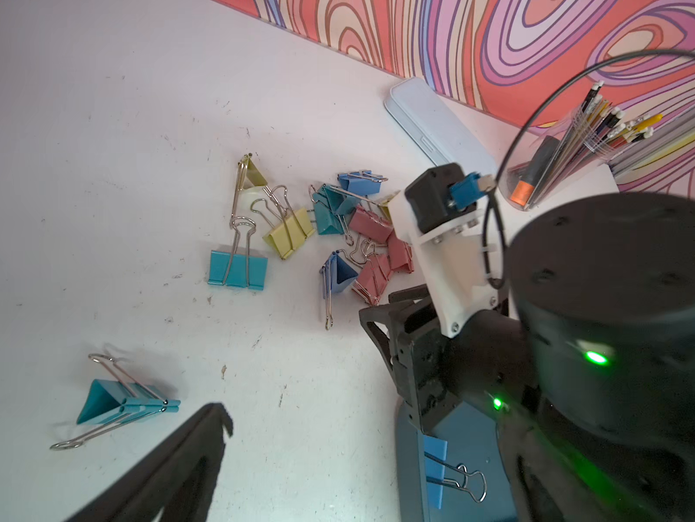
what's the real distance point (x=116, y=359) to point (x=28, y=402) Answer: 0.053 metres
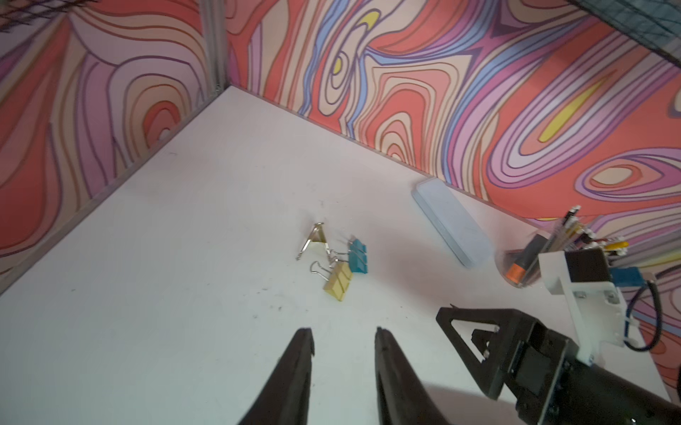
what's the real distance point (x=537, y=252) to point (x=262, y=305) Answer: 0.529 metres
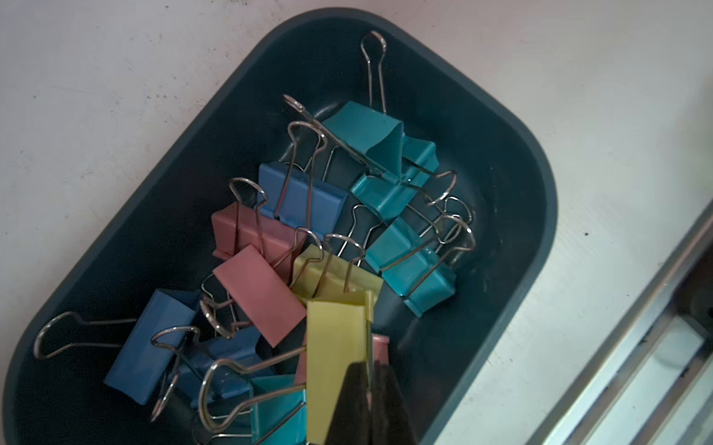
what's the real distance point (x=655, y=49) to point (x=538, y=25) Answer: 0.083 metres
